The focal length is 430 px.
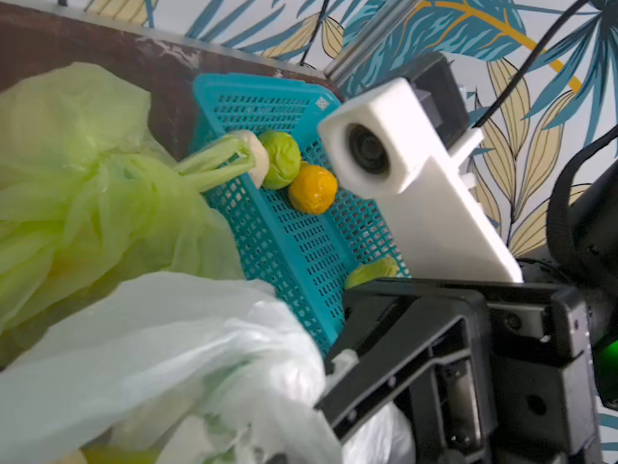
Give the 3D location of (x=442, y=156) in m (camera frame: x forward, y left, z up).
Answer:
(0.140, -0.046, 0.024)

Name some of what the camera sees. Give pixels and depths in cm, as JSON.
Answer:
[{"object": "yellow-green bag", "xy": [51, 191], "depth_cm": 27.7}, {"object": "knot", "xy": [116, 158], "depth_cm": 29.3}]

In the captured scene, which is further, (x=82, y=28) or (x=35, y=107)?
(x=82, y=28)

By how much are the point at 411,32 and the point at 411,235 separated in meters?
0.80

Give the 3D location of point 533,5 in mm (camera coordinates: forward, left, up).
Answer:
(695, -394, 370)

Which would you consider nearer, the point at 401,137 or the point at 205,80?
the point at 401,137

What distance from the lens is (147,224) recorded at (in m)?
0.30

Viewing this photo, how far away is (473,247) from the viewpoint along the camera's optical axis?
150 millimetres

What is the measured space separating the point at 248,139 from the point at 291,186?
110 mm

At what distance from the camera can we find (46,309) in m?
0.30

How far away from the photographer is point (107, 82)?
0.32 meters

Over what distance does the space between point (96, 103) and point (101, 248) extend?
0.292ft

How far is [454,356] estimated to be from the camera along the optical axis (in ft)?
0.43

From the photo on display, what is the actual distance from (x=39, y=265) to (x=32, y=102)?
101mm

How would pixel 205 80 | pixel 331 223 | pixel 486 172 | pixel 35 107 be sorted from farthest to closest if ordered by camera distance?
pixel 486 172 > pixel 331 223 > pixel 205 80 > pixel 35 107

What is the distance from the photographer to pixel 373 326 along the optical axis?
6.13 inches

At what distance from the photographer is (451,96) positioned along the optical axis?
14.4 cm

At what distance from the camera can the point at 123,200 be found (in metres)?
0.29
